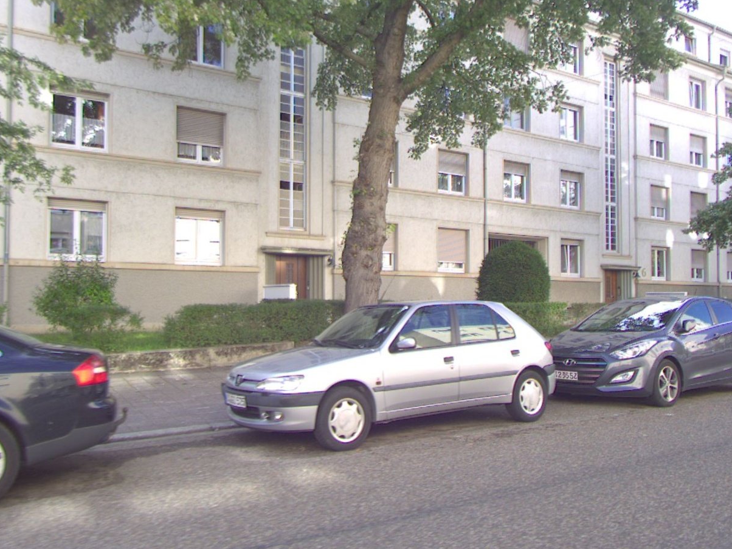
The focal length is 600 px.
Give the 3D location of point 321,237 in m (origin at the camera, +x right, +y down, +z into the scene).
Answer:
(-1.60, -1.24, 20.86)

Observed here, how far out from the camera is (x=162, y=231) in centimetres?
1763

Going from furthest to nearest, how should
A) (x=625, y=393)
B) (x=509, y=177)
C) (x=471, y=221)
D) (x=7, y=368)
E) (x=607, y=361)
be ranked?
(x=509, y=177)
(x=471, y=221)
(x=625, y=393)
(x=607, y=361)
(x=7, y=368)

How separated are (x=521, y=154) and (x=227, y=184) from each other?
45.0ft

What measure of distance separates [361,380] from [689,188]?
34.0m

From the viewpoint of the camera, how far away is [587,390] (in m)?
9.19

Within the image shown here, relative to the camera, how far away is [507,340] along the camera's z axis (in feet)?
23.0

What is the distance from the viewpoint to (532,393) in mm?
7164

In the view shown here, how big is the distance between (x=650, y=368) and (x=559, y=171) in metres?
21.6

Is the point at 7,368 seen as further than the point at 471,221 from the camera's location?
No

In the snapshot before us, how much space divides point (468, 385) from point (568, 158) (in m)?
23.9

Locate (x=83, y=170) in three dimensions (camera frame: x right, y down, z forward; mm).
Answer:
(-7977, -2818, 16382)

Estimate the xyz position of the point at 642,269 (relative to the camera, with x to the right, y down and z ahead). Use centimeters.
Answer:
(1380, -25, 3124)

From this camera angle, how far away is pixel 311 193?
68.2ft

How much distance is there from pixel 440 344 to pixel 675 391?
4.80m

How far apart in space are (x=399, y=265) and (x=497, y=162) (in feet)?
22.0

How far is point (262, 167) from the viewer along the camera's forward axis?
774 inches

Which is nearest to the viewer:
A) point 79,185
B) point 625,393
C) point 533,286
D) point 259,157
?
point 625,393

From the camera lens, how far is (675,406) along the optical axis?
7.69 m

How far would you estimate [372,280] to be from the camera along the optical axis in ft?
39.3

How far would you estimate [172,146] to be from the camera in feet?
59.2

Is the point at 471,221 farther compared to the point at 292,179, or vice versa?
the point at 471,221

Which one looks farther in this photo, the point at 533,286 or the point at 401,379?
the point at 533,286
